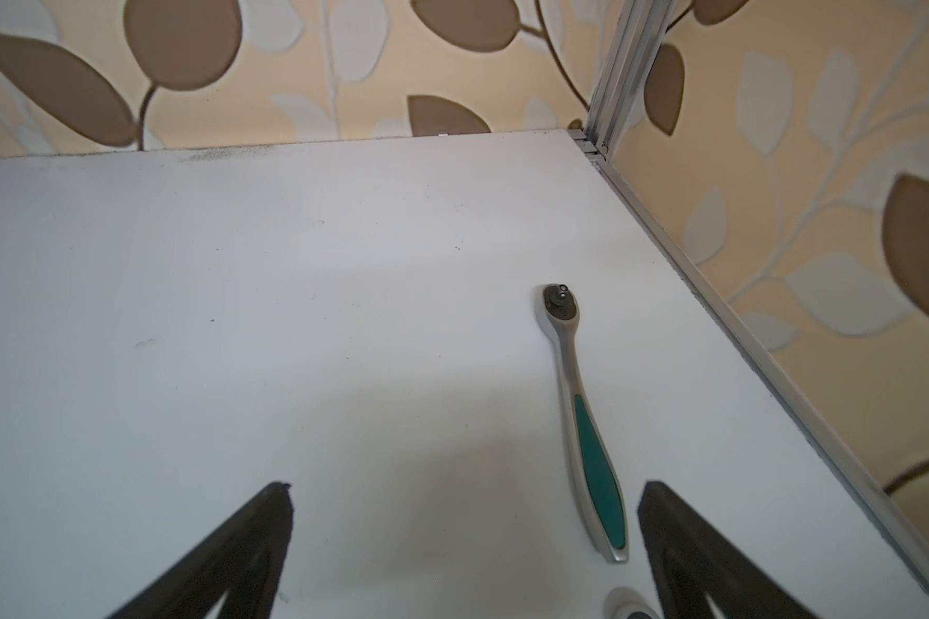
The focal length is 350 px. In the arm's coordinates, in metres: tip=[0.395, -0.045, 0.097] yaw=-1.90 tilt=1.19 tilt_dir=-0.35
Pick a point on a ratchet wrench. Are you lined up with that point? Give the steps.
Ratchet wrench: pixel (578, 411)
Where the gripper would land if it went straight down: (449, 568)
Offset right in the picture ≈ 0.080 m
Offset up in the picture ≈ 0.078 m
Picture right, in the arm's axes = (cos(yaw), sin(yaw)) = (cos(-1.90), sin(-1.90)) = (-0.323, -0.946)
Picture up, in the arm's axes = (-sin(yaw), cos(yaw)) = (0.946, -0.323)
Move = offset right × picture right + offset up × picture up = 0.080 × (-0.323, -0.946) + 0.078 × (0.946, -0.323) = (0.048, -0.101) m
Goal = tip + move = (0.395, -0.045) + (0.048, -0.101) = (0.443, -0.146) m
Distance to move = √(0.048² + (-0.101)²) = 0.112 m
Lined up (within 0.02 m)? 0.112 ≥ 0.02, so no
